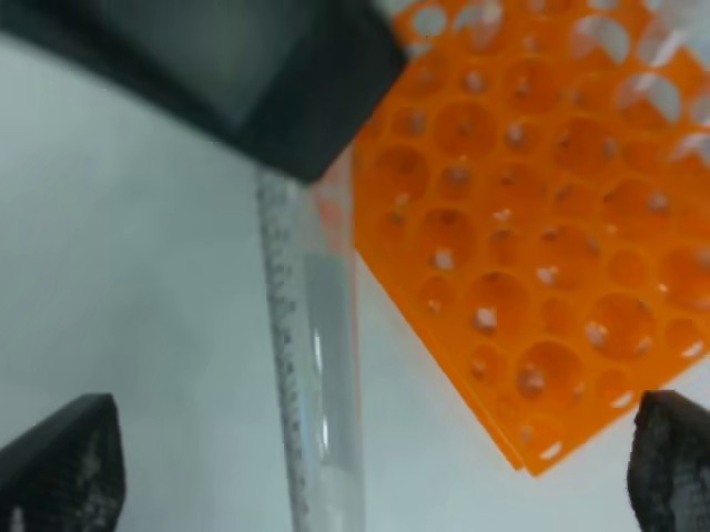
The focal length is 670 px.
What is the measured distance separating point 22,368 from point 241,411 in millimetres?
113

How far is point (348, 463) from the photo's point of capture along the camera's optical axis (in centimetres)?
33.2

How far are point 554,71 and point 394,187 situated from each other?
98mm

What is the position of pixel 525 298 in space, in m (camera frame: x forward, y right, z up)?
(0.311, 0.077, -0.015)

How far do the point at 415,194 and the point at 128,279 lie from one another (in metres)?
0.155

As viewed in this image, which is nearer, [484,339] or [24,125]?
[484,339]

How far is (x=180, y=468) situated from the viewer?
1.096 feet

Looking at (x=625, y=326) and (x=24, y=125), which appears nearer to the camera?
(x=625, y=326)

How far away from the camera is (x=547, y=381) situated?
303 mm

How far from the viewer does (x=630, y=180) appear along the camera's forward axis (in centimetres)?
32.6

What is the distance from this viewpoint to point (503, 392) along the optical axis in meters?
0.299

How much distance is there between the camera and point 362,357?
0.343m

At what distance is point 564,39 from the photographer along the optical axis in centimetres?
33.4

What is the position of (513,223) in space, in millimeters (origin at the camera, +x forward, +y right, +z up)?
(321, 74, 21)

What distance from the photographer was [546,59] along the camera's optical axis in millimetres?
334

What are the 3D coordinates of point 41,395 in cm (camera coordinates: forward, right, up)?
(34.2, -15.8, -6.4)

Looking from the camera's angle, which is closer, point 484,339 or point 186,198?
point 484,339

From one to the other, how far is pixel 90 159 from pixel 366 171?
0.153 m

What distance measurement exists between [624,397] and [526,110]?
14.3 centimetres

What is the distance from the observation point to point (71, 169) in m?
0.365

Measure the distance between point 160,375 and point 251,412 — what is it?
5.0 centimetres
